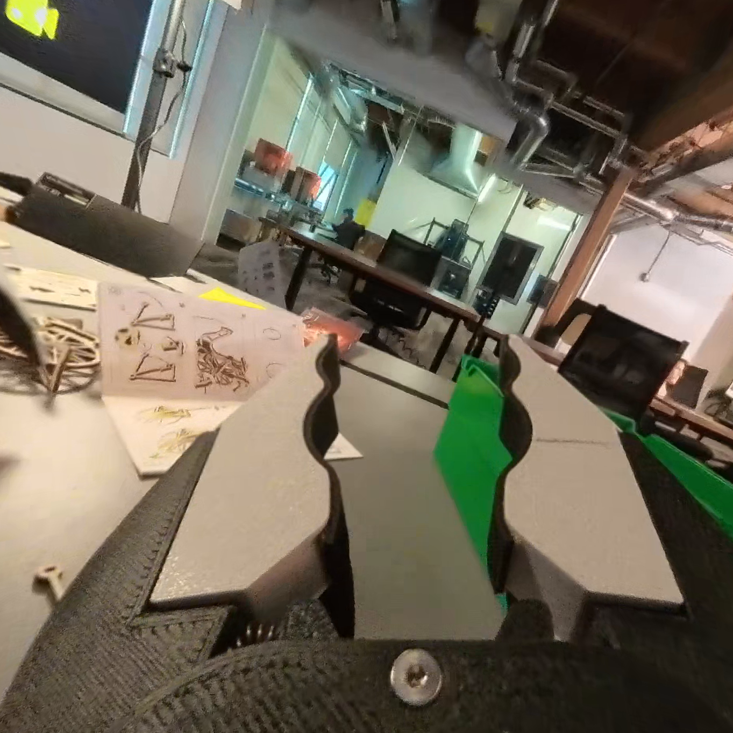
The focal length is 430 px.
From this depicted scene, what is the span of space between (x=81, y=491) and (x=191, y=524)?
186 millimetres

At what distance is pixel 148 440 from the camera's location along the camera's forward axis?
0.925 ft

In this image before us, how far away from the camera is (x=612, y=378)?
1.941 meters

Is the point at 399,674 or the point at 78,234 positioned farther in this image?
the point at 78,234

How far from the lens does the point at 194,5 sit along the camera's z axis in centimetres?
444.8

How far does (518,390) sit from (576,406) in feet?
0.045

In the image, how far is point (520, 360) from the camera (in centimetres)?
11.2

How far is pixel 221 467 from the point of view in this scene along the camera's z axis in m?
0.088

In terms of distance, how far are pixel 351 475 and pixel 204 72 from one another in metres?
5.789

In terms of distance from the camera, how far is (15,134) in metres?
3.459

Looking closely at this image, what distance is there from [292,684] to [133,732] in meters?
0.016

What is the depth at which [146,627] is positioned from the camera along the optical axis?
62mm

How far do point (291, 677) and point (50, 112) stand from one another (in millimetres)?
4671

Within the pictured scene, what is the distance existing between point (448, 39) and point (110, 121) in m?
3.355

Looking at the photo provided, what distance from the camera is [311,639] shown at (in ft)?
0.188

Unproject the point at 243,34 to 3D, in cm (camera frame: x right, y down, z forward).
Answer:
(-120.8, -341.3, 477.0)

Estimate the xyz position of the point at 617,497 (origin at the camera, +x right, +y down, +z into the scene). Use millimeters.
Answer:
(45, 24, 71)

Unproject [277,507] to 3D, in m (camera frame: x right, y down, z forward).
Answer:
(-0.015, 0.025, 0.078)

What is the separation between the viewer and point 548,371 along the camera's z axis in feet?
0.353
